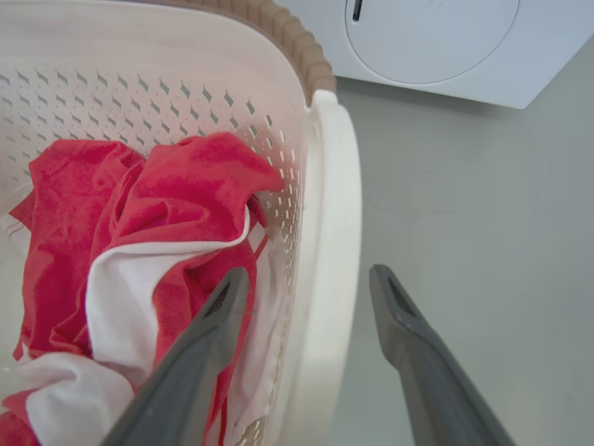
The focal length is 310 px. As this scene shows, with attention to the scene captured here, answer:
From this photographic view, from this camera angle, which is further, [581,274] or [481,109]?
[481,109]

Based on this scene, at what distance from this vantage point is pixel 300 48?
0.336 ft

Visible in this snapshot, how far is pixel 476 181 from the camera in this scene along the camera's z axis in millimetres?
236

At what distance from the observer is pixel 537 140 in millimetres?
243

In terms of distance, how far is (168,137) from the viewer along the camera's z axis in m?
0.191

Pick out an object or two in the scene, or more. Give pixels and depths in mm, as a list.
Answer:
- white washing machine (433, 43): 200 mm
- garment (179, 198): 135 mm

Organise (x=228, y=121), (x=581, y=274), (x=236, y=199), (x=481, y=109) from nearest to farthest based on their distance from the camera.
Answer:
(x=236, y=199) < (x=228, y=121) < (x=581, y=274) < (x=481, y=109)

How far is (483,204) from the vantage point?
230mm

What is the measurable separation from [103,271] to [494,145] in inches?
11.02

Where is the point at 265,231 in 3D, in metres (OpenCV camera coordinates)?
(-0.020, 0.006, 0.192)

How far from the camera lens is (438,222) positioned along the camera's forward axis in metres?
0.228

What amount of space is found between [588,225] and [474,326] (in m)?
0.123

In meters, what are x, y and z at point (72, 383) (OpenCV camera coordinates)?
(-0.086, 0.062, 0.115)

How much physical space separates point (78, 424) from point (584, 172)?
0.354m

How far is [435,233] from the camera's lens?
0.742 ft

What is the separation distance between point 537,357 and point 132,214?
0.259 m

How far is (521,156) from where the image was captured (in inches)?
9.45

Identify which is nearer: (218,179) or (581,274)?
(218,179)
